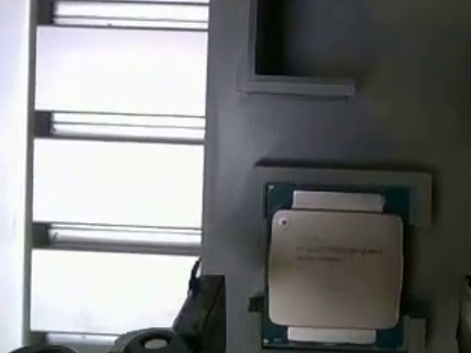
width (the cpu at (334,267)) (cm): 4.3
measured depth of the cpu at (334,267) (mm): 188
